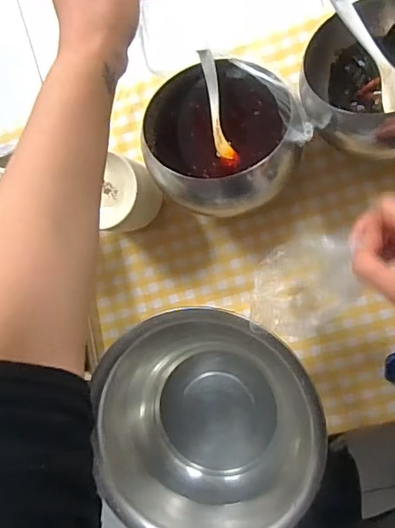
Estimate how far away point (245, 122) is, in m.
0.528
